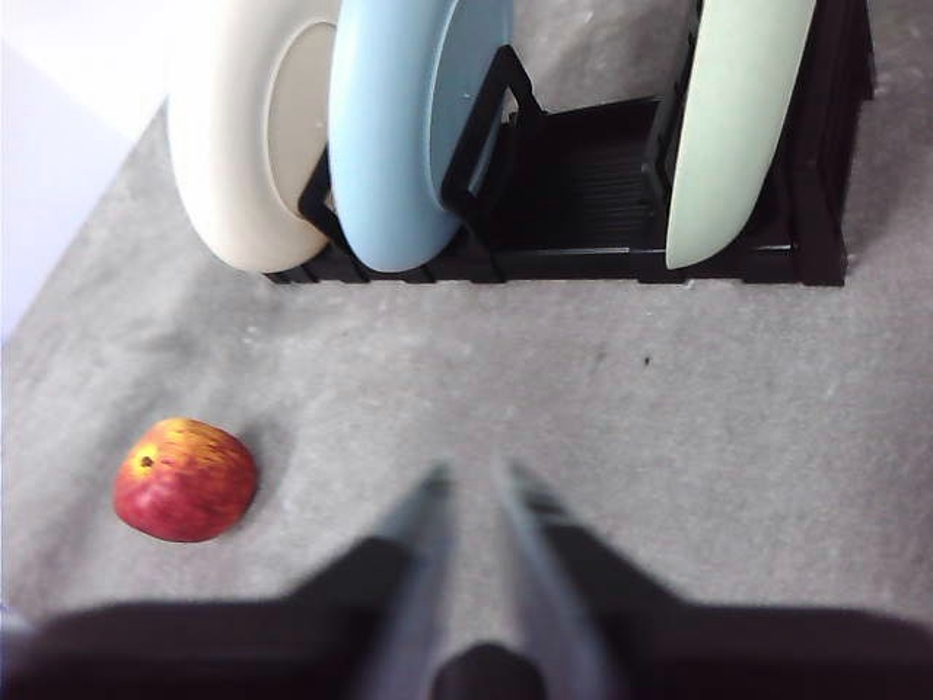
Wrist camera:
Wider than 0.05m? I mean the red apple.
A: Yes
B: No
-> A
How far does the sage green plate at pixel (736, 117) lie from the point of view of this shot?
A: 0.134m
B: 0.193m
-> B
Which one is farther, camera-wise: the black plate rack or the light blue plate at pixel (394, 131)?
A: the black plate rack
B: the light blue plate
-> A
